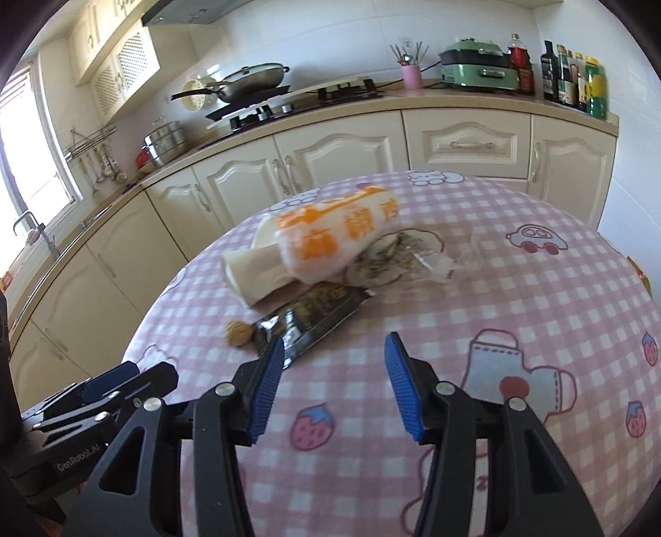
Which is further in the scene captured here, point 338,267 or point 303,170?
point 303,170

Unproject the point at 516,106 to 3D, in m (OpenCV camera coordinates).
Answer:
(0.516, -0.480, 0.453)

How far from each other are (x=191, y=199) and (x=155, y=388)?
109.7 centimetres

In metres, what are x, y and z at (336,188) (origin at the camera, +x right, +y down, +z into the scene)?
(0.005, -0.128, 0.355)

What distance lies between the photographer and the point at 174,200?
997 mm

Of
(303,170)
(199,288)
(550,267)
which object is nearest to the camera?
(550,267)

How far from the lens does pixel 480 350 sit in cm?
13.9

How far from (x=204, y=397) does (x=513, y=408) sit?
10.1cm

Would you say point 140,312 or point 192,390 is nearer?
point 192,390

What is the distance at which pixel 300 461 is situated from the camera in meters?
0.117

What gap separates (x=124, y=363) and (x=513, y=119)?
36.51 inches

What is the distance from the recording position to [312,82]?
98.9 centimetres

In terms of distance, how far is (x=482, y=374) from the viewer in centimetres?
12.8

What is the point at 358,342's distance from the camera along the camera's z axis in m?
0.170

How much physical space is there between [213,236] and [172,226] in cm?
28.2

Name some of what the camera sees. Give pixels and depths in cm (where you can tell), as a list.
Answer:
- counter (454, 96): 50.8 cm
- clear plastic wrapper (413, 257)

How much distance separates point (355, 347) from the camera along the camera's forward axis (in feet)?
0.552

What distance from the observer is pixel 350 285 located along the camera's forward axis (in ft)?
0.649
